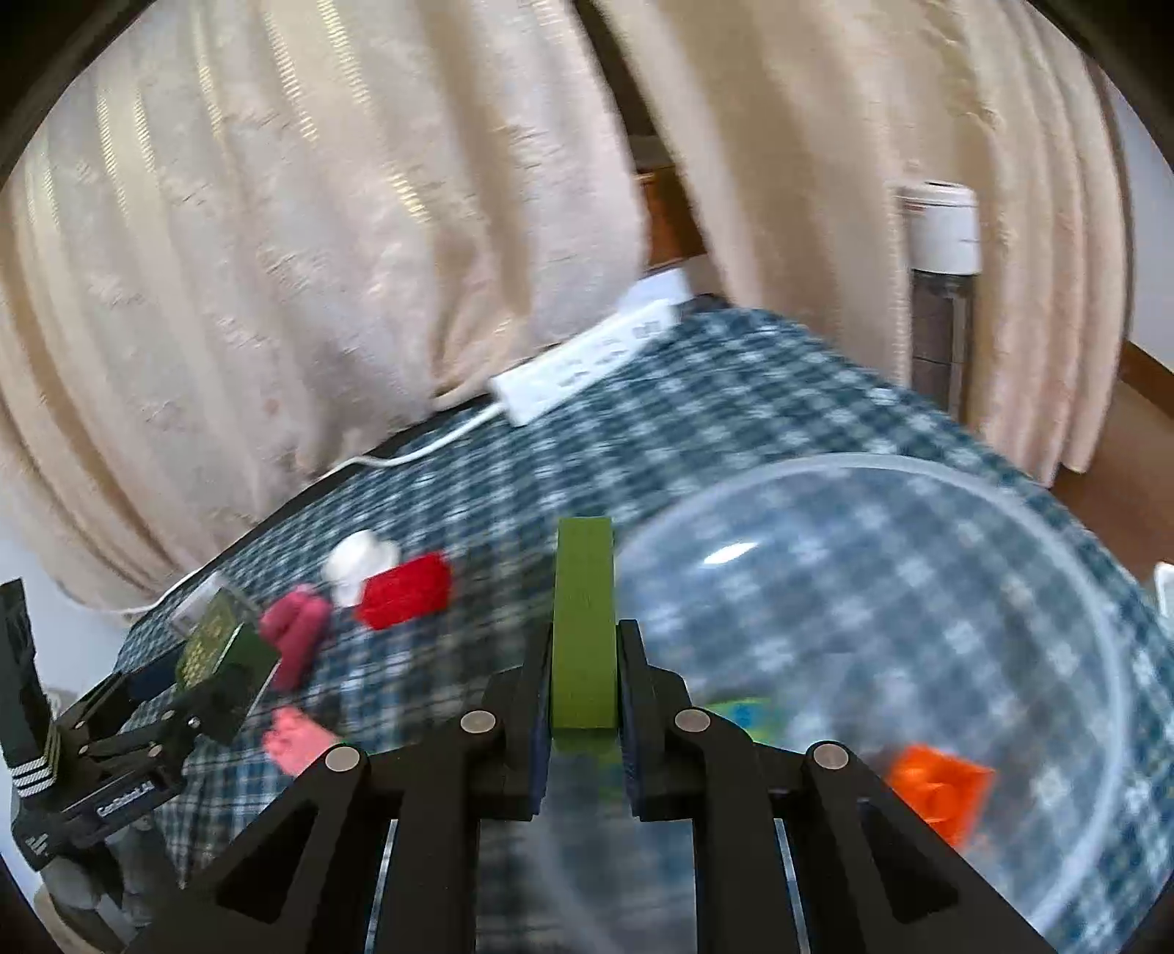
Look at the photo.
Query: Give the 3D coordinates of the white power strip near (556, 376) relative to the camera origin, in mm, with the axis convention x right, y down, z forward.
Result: -30, -123, 381
